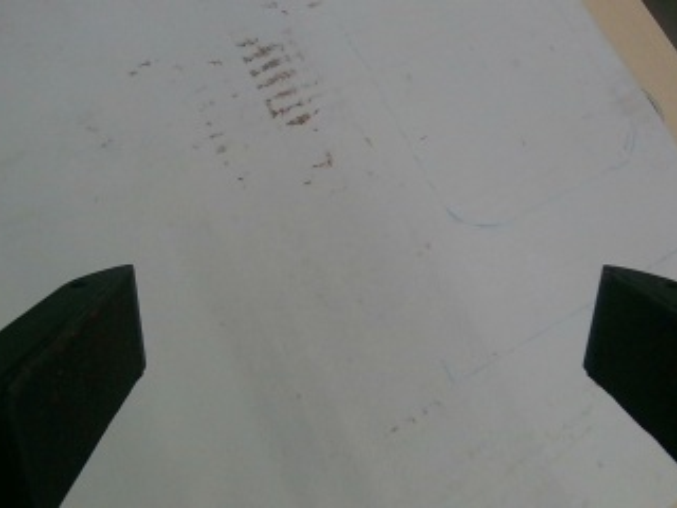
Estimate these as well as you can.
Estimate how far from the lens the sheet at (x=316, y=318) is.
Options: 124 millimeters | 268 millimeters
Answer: 268 millimeters
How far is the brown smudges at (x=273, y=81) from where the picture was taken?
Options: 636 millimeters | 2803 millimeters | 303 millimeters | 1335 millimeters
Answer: 303 millimeters
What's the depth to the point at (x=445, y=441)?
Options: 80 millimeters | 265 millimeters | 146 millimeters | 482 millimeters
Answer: 265 millimeters
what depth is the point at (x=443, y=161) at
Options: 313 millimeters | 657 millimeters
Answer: 313 millimeters
